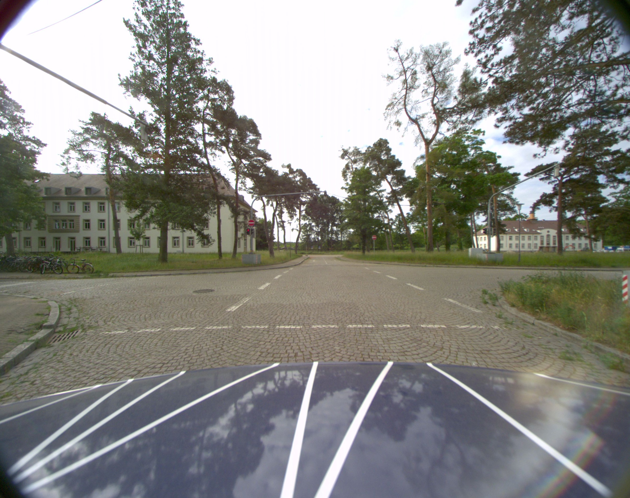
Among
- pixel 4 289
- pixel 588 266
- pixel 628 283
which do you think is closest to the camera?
pixel 628 283

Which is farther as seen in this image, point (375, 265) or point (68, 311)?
point (375, 265)

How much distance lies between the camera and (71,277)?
13.5 metres

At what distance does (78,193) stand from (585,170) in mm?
80872

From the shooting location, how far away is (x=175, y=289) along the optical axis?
30.6ft

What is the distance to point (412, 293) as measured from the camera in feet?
28.0

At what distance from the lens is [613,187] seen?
24.6 metres

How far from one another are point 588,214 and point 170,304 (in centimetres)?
3981

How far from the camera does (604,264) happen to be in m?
18.3

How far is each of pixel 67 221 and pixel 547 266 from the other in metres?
77.6

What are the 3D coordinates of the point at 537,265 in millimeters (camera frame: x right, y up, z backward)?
(18855, -1163, -18859)

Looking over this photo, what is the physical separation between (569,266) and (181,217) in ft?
98.8

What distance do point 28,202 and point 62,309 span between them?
22075mm

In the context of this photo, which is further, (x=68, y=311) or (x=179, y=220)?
(x=179, y=220)

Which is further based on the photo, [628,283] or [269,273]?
[269,273]

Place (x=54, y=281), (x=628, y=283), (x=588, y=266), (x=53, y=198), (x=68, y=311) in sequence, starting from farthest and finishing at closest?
(x=53, y=198) > (x=588, y=266) > (x=54, y=281) > (x=68, y=311) > (x=628, y=283)

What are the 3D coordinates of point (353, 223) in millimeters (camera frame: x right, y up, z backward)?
(5723, 4347, -34468)

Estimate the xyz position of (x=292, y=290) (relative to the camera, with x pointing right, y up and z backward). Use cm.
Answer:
(-96, -158, -896)

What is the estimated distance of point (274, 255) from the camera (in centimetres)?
2728

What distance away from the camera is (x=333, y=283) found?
414 inches

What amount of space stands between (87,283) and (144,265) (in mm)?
5362

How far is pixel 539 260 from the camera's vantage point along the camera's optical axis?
65.1 feet

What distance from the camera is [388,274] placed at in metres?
14.5
